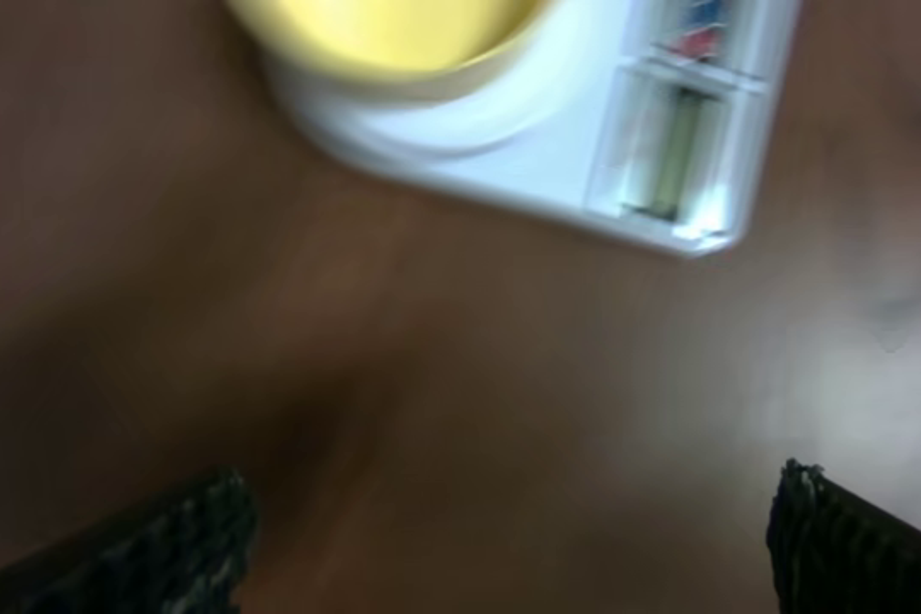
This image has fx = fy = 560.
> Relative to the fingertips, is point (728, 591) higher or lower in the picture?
lower
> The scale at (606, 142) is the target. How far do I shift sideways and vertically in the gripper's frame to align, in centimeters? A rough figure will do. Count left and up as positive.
[-4, 3]
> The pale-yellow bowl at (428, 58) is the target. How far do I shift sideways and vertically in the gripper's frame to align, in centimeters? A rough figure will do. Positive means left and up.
[4, 6]
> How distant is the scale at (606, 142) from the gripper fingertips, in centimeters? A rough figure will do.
18
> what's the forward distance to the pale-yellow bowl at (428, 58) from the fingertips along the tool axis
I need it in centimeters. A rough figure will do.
18
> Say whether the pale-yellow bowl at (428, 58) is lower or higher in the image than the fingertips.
higher
